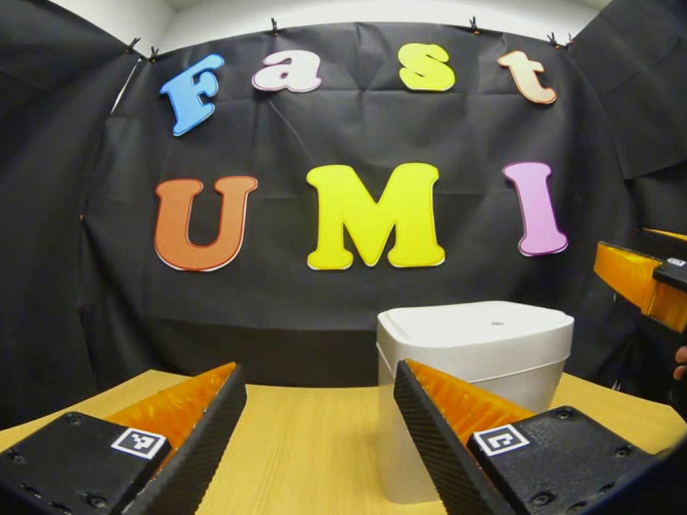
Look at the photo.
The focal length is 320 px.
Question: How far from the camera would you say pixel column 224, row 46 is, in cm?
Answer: ~77.1 cm.

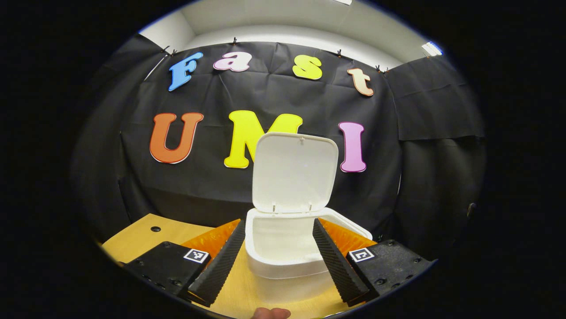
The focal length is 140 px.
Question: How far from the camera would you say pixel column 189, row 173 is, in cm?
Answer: ~52.9 cm.

